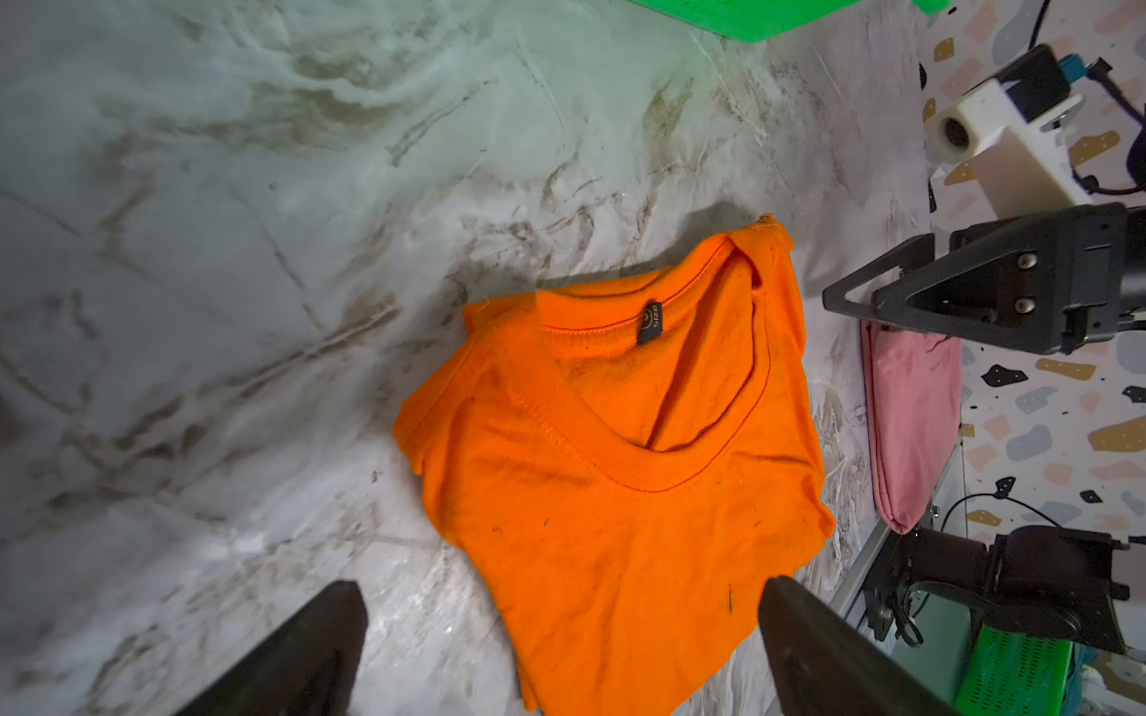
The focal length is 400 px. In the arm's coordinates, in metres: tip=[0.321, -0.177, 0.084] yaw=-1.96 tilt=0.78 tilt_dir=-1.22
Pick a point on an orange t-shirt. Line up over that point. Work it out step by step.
Orange t-shirt: at (622, 468)
Spot straight below the gripper: (472, 526)
Error right in the picture: about 0.073 m
Error up in the picture: about 0.009 m
Picture right, in the arm's axes = (cos(yaw), sin(yaw)) = (cos(-1.96), sin(-1.96)) = (-0.379, -0.925)
Picture up, in the arm's axes = (-sin(yaw), cos(yaw)) = (0.925, -0.379)
Move = error right * picture right + error up * picture up = 0.073 * (-0.379, -0.925) + 0.009 * (0.925, -0.379) = (-0.019, -0.071) m
New position = tip + move = (0.321, -0.177) + (-0.019, -0.071) = (0.302, -0.248) m
Distance to move = sqrt((-0.019)^2 + (-0.071)^2) = 0.073 m
Lined up before the move (within 0.02 m)? 0.073 >= 0.02, so no
